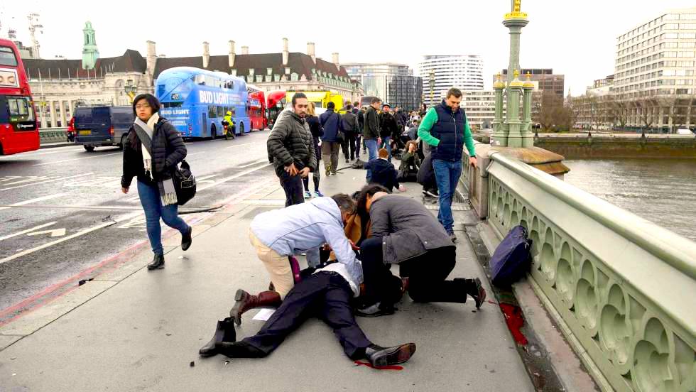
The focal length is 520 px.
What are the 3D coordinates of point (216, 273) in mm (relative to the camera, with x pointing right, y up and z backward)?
(-1351, -795, -5402)

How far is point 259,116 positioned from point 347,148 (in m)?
30.0

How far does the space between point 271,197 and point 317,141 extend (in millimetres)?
3008

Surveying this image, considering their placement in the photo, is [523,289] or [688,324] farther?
[523,289]

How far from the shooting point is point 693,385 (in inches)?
78.7

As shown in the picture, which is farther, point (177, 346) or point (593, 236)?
point (177, 346)

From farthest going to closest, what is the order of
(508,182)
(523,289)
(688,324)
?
(508,182) > (523,289) > (688,324)

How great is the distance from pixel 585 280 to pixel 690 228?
96.8 ft

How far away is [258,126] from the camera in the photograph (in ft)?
151

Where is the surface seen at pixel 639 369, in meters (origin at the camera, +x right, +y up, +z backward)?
(1.37, -0.82, -2.47)

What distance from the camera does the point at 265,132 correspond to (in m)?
43.0

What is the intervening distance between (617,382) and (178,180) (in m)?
4.55

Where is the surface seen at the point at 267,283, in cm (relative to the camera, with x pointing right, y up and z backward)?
(-78, -84, -504)

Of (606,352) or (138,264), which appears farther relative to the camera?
(138,264)

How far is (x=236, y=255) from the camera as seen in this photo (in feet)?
19.9

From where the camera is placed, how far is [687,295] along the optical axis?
2.00 m

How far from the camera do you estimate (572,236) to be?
3314 millimetres

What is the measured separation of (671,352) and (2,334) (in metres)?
4.33

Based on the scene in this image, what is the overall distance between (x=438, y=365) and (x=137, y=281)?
3.21 m

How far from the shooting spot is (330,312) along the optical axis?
3.79 meters

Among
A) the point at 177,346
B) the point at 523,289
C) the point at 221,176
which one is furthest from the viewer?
the point at 221,176

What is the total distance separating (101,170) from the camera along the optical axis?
15.7 meters

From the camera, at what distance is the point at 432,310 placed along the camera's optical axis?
4320 millimetres
